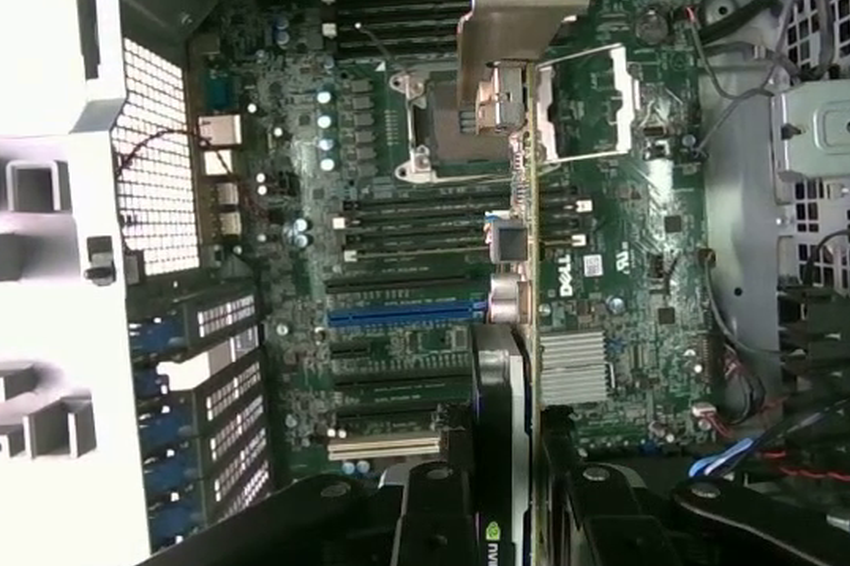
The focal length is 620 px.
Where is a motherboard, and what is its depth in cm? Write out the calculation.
Location: (372, 223)
Edges: (215, 238), (702, 201)
Size in pixels = √((702 − 215)² + (238 − 201)²) = 488 px
Physical size ≈ 30.2 cm
Distance from the camera = focal length × physical size / size in pixels = 620 × 30.2 / 488 = 38.4 cm
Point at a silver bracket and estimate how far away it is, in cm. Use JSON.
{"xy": [839, 128], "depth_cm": 31.4}
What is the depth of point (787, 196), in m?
0.41
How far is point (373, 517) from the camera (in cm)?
10.0
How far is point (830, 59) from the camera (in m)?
0.32
